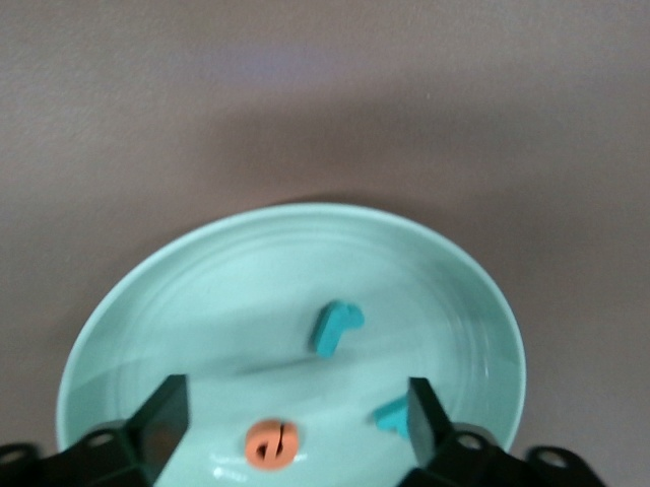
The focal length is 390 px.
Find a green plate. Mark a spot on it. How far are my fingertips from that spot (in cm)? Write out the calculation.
Where the fingertips would meet: at (301, 388), depth ≈ 16.4 cm
Green plate: at (219, 308), depth ≈ 16.9 cm
Ahead = object depth - fingertip depth = 16.9 - 16.4 = 0.5 cm
Right of the fingertips ≈ -3.6 cm
Down from the fingertips ≈ -3.2 cm
Distance = sqrt(ahead^2 + right^2 + down^2) = sqrt(0.5^2 + (-3.6)^2 + (-3.2)^2) = 4.8 cm
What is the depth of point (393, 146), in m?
0.163
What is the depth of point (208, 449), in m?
0.190
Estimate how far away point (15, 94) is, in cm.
13.9
